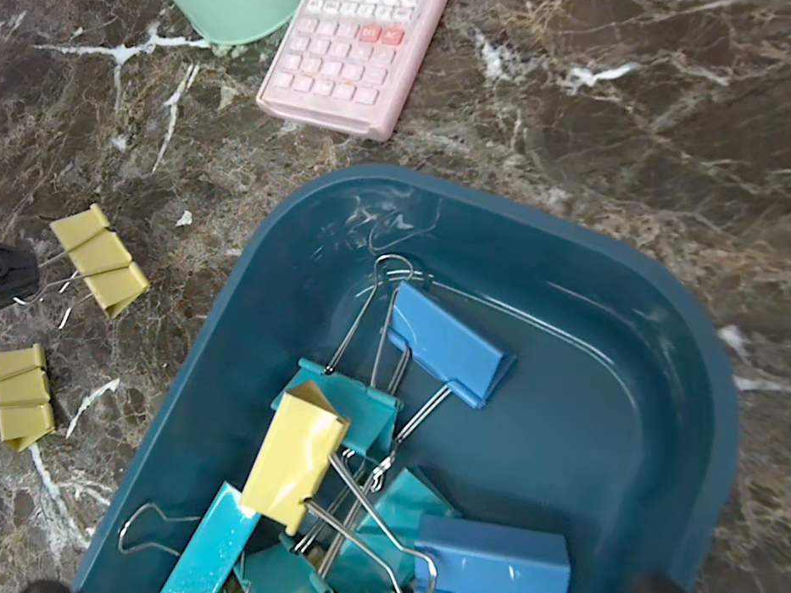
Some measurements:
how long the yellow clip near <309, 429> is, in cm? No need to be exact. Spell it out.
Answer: Five centimetres
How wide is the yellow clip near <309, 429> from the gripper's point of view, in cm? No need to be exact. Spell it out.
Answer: Three centimetres
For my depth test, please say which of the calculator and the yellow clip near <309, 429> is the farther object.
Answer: The calculator
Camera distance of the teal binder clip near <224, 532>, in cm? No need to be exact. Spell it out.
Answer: Twenty-three centimetres
